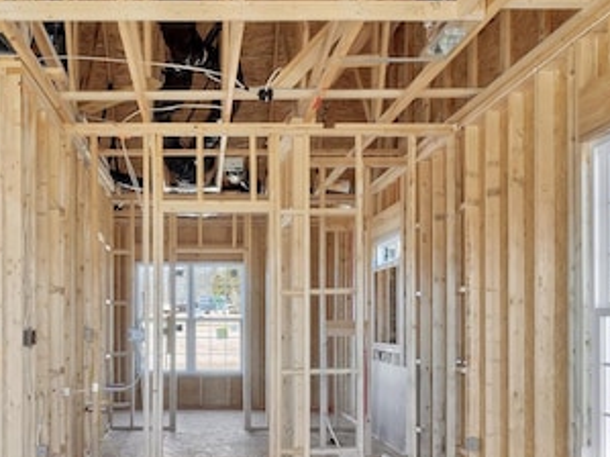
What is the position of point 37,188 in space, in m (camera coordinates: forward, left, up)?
(4.81, 2.00, 0.30)

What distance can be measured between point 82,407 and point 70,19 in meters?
4.17

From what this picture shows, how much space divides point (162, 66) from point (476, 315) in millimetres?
3142

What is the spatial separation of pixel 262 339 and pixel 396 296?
10.5 ft

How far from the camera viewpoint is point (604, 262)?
4.20 metres

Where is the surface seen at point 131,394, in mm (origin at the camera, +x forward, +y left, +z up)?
(8589, 2336, -2241)

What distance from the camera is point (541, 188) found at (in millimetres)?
4663

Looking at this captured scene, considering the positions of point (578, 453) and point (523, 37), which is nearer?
point (578, 453)

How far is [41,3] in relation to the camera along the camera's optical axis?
3.48m

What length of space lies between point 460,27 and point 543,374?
223 centimetres

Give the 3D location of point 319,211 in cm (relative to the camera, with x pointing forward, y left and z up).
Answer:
(632, -11, 14)

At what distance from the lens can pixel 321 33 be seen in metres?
4.82

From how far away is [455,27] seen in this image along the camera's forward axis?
14.0ft

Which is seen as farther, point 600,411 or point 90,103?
point 90,103

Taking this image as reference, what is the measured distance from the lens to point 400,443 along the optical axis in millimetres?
7126

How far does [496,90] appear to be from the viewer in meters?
5.24

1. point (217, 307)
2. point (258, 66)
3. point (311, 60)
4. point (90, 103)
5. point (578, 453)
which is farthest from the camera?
point (217, 307)

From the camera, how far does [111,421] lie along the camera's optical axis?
8461 mm

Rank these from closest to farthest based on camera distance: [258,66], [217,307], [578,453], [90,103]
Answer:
[578,453], [90,103], [258,66], [217,307]

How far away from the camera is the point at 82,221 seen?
250 inches

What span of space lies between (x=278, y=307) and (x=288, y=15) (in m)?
2.68

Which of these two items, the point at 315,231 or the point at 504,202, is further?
the point at 315,231

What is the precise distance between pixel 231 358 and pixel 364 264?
16.4 feet
